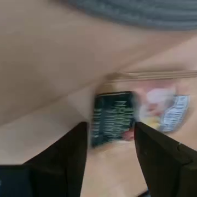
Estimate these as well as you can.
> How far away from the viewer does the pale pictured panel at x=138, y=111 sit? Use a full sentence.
The distance between the camera and the pale pictured panel at x=138, y=111 comes out to 0.118 metres.
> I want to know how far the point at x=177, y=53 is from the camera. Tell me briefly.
The depth of the point at x=177, y=53 is 0.114 metres.
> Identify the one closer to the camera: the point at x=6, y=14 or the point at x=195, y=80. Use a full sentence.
From the camera's viewpoint, the closer of the point at x=6, y=14 and the point at x=195, y=80 is the point at x=6, y=14.
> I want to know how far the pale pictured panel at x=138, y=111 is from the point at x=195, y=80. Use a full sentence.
distance from the pale pictured panel at x=138, y=111 to the point at x=195, y=80 is roughly 0.051 metres
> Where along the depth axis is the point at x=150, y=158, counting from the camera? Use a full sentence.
The estimated depth of the point at x=150, y=158 from the camera is 0.080 metres.
